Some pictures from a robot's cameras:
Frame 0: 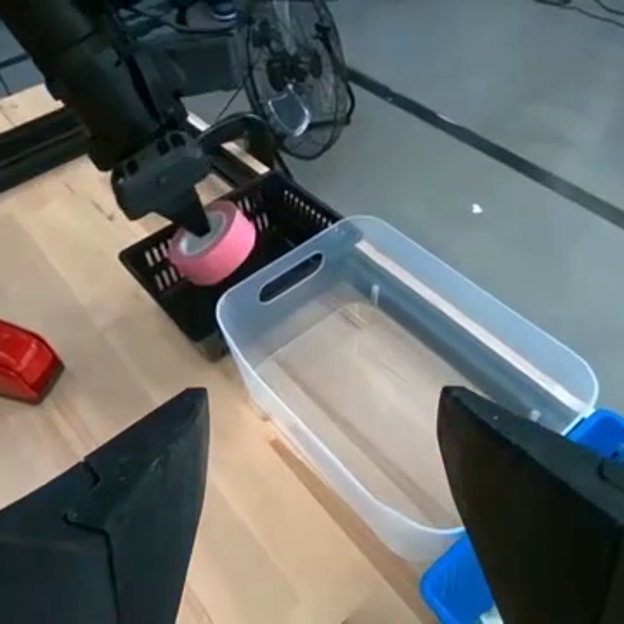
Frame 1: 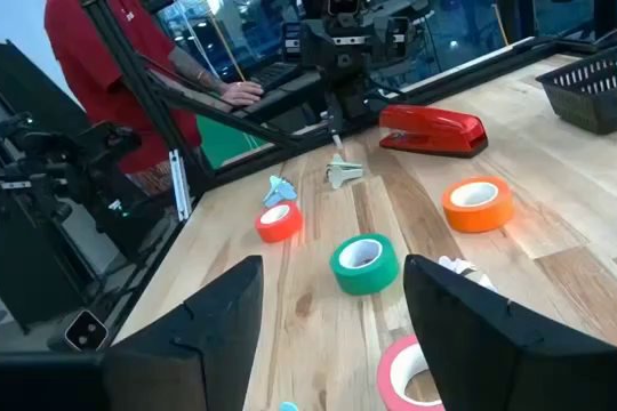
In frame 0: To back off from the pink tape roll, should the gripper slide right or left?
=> Right.
